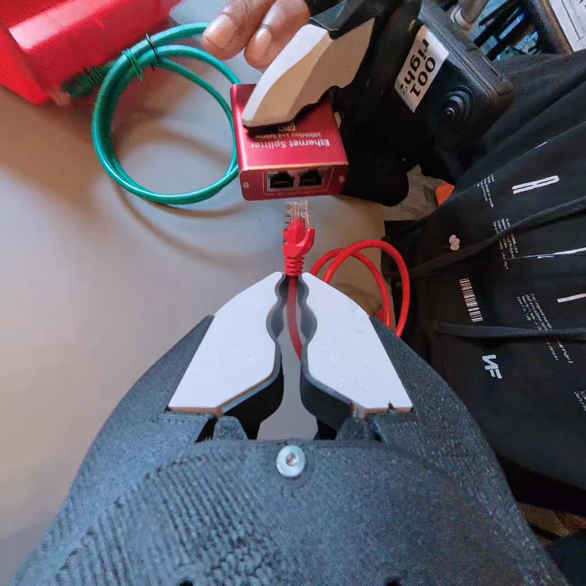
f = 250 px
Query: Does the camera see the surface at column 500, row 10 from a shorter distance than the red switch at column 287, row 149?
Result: No
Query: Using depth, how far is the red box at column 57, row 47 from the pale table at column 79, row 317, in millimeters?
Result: 173 millimeters
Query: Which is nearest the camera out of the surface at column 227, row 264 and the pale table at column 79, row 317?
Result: The pale table at column 79, row 317
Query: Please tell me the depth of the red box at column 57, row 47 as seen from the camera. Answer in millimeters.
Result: 157 millimeters
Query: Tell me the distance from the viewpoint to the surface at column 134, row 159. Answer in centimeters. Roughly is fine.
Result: 21 centimeters
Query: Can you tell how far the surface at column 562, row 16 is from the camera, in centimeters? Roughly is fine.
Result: 41 centimeters
